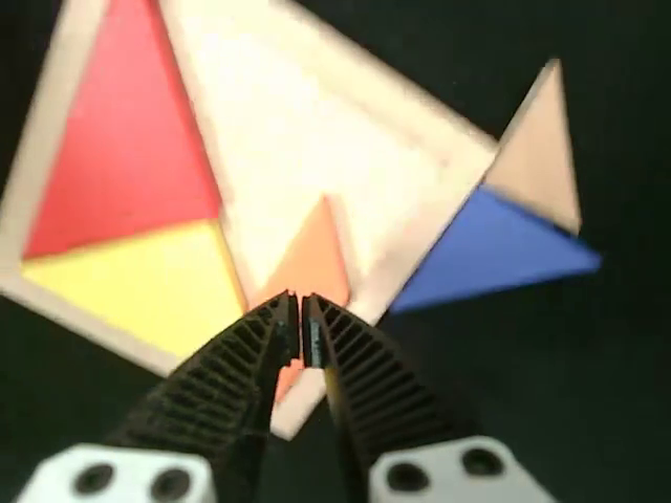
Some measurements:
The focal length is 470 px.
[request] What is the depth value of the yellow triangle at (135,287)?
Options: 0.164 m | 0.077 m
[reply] 0.164 m
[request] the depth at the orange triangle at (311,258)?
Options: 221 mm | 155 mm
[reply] 155 mm
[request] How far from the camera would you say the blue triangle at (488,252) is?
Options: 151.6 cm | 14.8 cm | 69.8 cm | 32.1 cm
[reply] 14.8 cm
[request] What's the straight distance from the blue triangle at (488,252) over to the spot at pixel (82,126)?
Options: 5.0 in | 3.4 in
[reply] 5.0 in
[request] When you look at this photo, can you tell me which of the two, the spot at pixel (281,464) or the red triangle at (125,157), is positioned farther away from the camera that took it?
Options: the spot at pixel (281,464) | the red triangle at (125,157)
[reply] the spot at pixel (281,464)
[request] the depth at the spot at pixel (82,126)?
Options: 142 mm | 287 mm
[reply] 142 mm
